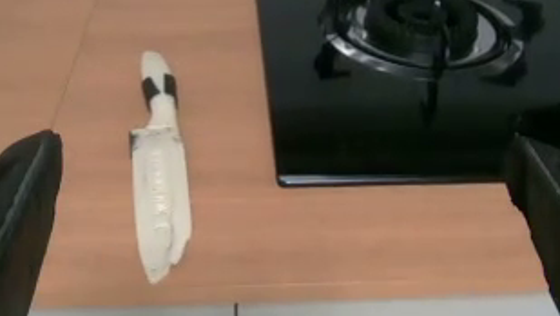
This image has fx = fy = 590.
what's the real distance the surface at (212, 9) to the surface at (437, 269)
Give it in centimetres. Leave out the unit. 38.2
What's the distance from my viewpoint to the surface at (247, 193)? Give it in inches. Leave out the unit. 18.9
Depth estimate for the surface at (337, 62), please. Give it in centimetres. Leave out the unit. 58.8
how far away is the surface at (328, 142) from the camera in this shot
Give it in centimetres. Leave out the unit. 51.6
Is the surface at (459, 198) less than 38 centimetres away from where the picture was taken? no
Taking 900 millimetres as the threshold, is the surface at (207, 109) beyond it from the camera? no
